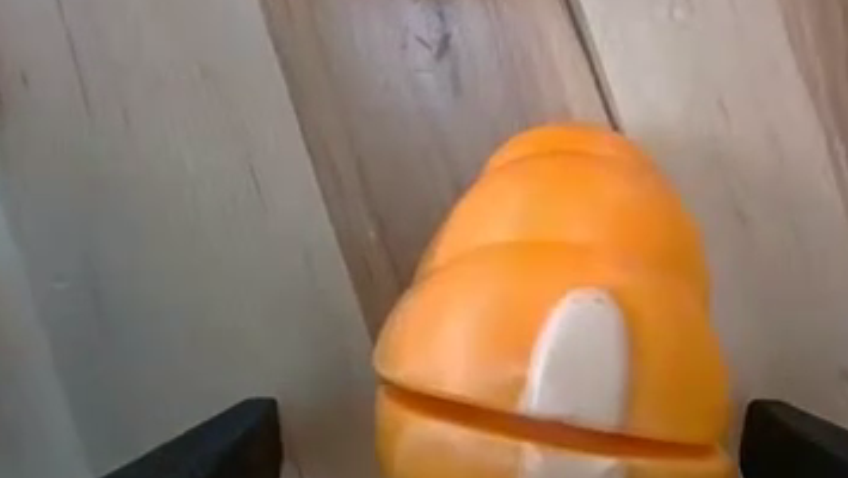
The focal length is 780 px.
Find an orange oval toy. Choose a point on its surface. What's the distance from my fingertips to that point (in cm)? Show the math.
Where the fingertips would meet: at (528, 441), depth: about 11.0 cm
Orange oval toy: at (550, 354), depth: about 7.9 cm
Forward = object depth - fingertip depth = 7.9 - 11.0 = -3.1 cm
Right of the fingertips: about -0.1 cm
Down from the fingertips: about -1.4 cm
Distance = sqrt(forward^2 + right^2 + down^2) = sqrt((-3.1)^2 + (-0.1)^2 + (-1.4)^2) = 3.4 cm
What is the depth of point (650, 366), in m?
0.081
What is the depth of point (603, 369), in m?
0.079
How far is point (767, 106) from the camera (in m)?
0.111
